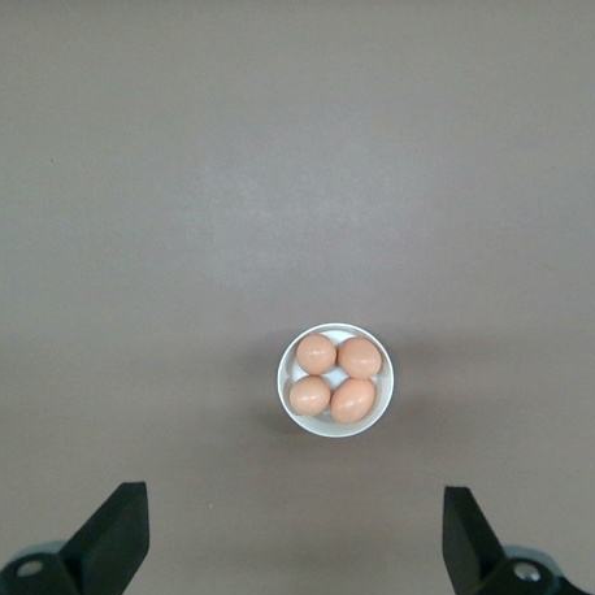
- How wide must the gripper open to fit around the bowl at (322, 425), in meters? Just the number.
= 0.120
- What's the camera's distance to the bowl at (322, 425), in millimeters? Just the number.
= 529
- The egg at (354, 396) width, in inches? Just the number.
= 1.8
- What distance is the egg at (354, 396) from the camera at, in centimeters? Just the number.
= 51.6
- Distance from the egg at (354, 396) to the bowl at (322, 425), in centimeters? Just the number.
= 4.7
